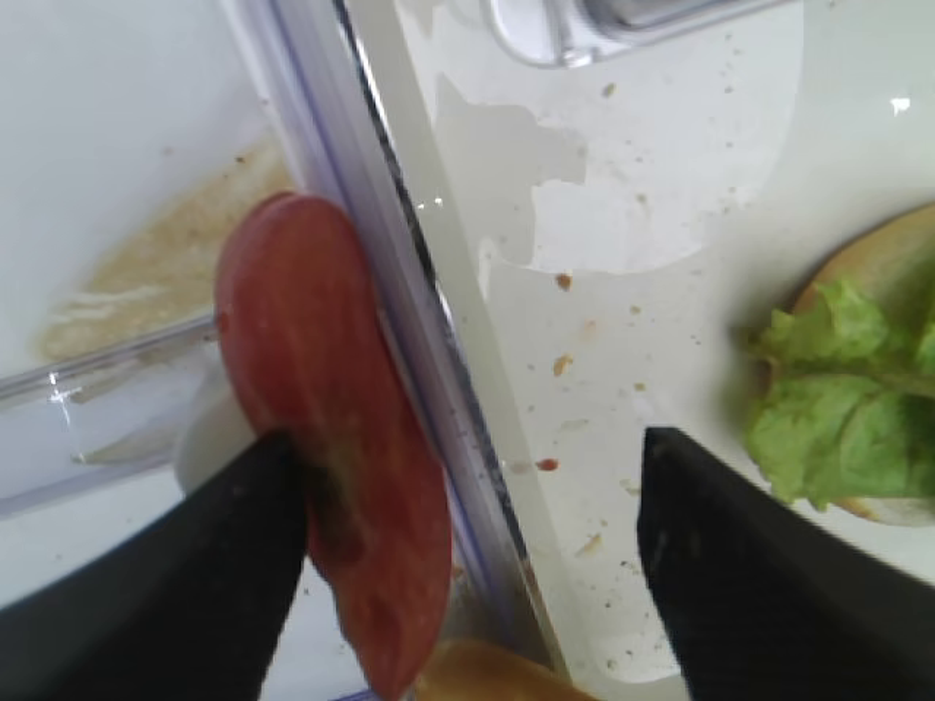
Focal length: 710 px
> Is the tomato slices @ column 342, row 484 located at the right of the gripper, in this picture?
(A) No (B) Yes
A
